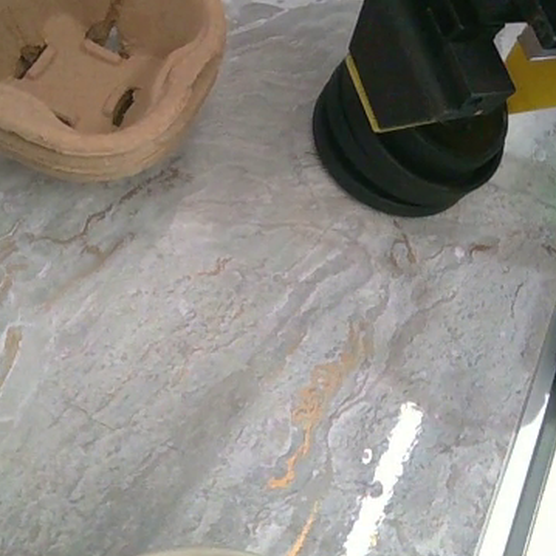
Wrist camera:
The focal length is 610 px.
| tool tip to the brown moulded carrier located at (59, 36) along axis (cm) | 20.8 |
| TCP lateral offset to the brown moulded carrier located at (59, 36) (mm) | left: 98 |
